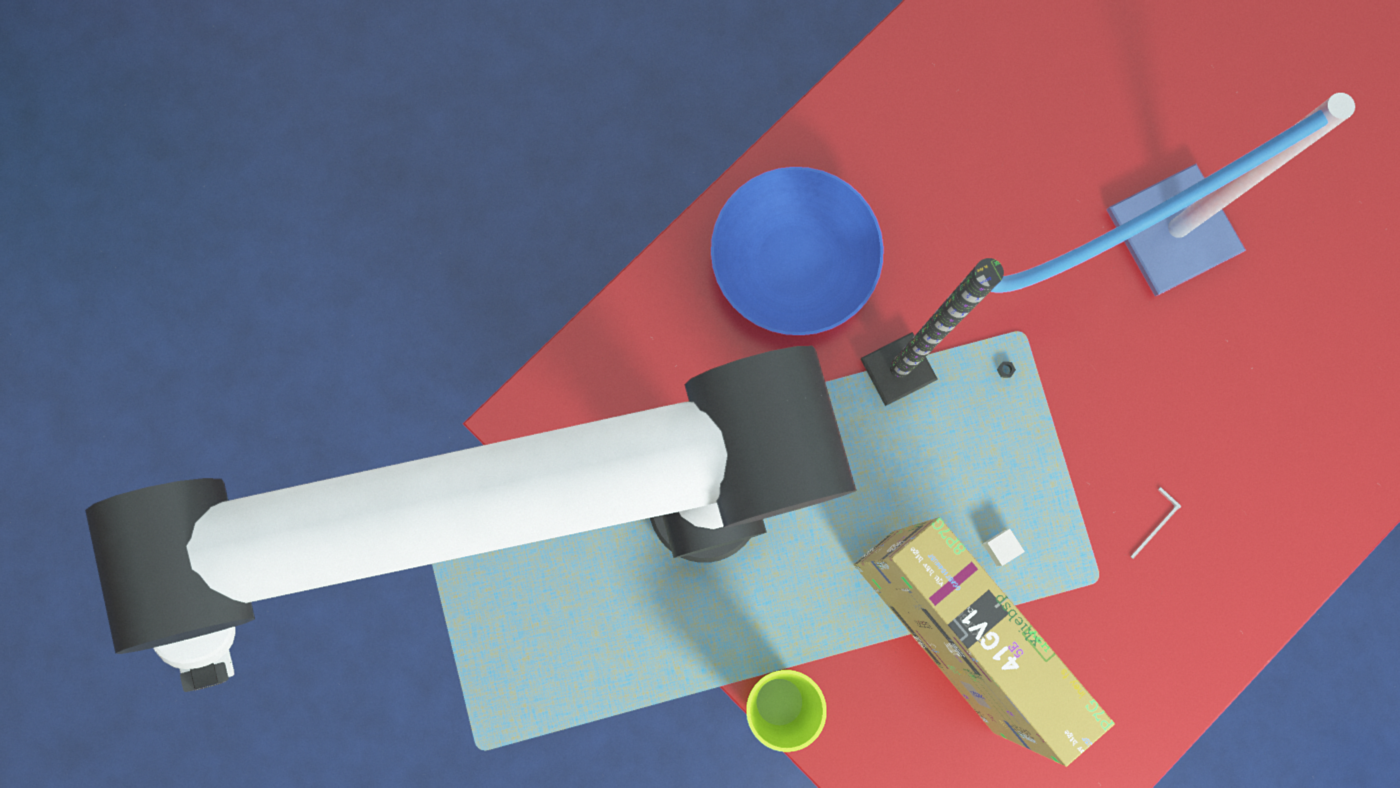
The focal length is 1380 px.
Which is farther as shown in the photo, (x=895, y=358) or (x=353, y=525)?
(x=895, y=358)

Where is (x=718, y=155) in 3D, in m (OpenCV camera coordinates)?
(0.031, -0.401, 2.329)

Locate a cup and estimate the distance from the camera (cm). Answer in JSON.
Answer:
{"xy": [786, 710], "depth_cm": 140.1}

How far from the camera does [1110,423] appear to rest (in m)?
1.45

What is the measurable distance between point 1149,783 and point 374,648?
49.90 inches

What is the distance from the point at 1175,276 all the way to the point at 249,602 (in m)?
1.00

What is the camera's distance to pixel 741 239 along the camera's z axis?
1.46 m

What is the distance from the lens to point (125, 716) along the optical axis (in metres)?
2.19

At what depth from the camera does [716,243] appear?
143.1cm

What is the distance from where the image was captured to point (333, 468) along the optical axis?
225.0 cm

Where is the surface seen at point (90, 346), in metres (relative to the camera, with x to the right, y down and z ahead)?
(-1.002, -0.078, 2.275)

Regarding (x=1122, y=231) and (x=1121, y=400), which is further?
(x=1121, y=400)

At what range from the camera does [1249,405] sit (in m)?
1.45

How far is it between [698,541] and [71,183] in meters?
1.60

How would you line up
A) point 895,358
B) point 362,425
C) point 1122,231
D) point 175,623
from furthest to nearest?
point 362,425 > point 895,358 > point 1122,231 > point 175,623

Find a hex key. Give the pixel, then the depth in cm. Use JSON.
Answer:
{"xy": [1160, 524], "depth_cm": 143.0}

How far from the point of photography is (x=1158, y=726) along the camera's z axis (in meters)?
1.41

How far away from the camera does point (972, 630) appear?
3.752 feet

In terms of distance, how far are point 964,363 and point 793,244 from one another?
0.720ft
